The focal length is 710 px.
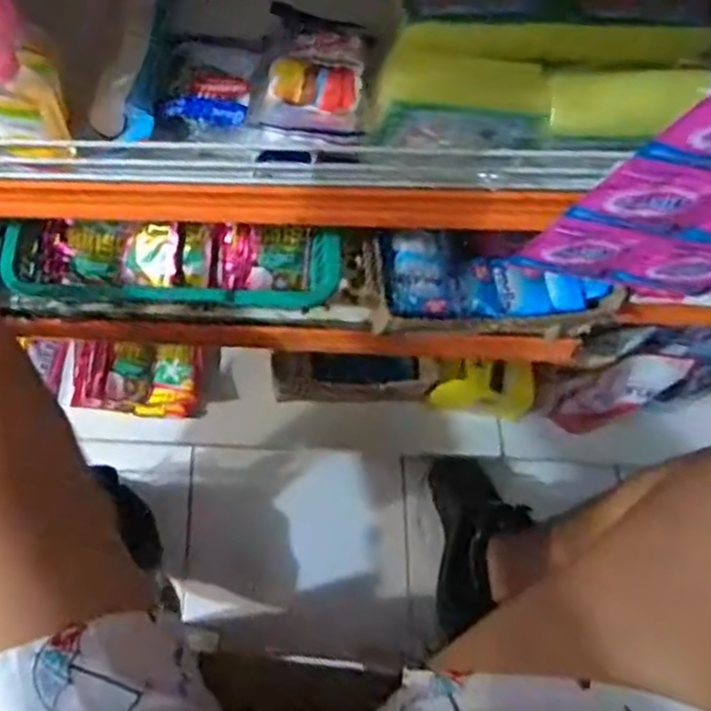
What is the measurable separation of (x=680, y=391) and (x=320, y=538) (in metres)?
0.48

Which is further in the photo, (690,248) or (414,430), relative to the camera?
(414,430)

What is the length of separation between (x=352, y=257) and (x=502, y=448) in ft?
1.21

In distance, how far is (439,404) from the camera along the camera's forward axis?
96.7 cm

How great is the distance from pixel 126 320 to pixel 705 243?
0.50 metres

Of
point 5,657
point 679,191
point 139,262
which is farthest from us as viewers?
point 139,262

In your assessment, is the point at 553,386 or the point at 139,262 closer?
the point at 139,262

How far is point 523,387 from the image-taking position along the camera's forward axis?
0.94 meters

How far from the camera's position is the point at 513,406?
955mm

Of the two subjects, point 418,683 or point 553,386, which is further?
point 553,386

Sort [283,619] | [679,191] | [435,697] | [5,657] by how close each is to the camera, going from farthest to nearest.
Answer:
[283,619], [435,697], [679,191], [5,657]

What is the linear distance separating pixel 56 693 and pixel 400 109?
410mm

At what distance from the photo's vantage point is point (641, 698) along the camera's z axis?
49.0 centimetres

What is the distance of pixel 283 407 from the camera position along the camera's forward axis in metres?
0.97

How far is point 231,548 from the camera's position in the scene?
101.2 centimetres

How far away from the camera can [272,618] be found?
39.82 inches

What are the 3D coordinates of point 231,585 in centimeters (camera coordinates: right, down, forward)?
(-18.0, 30.2, 100.9)

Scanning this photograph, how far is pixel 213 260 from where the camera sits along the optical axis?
2.215ft

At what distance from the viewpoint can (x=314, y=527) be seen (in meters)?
1.03

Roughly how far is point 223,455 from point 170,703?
21.59 inches

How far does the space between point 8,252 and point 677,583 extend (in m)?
0.55

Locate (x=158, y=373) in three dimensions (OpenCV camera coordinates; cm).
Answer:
(-26.0, 2.1, 90.2)

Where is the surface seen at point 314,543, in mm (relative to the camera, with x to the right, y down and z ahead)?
(-69, 246, 1030)
